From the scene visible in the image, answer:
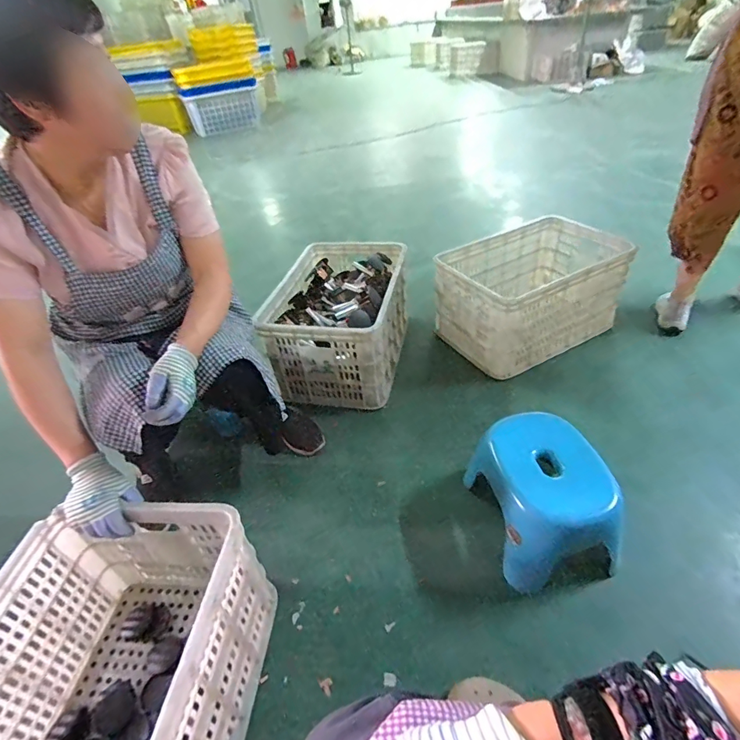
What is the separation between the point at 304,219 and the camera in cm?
252.9

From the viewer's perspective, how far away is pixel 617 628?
776 mm

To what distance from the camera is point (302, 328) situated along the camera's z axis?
3.700 ft

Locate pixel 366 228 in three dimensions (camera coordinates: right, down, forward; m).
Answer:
(-0.023, -0.848, 2.533)

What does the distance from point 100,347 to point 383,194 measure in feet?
6.75

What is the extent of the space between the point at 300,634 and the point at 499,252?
1338 millimetres

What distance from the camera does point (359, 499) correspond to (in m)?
1.05

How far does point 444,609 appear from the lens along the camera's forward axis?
2.742ft

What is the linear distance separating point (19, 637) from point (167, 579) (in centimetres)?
24.9

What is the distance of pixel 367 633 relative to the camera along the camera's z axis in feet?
2.67

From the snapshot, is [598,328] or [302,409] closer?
[302,409]

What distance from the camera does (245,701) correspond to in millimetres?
730

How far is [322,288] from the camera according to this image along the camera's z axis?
4.772ft

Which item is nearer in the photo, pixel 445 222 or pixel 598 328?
pixel 598 328

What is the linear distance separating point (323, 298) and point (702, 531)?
3.873ft

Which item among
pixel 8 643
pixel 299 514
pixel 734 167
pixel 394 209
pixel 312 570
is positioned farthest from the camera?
pixel 394 209

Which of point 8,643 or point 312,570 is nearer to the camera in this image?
point 8,643

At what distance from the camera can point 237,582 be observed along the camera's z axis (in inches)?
27.79

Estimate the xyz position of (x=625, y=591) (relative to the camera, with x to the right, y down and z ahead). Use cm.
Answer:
(48.9, 42.4, 80.7)

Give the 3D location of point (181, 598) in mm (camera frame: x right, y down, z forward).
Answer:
(-395, 480, 884)

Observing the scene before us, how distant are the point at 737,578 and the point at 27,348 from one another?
1.42m

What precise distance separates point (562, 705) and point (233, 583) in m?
0.53

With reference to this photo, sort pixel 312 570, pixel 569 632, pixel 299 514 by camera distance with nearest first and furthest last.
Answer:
pixel 569 632
pixel 312 570
pixel 299 514
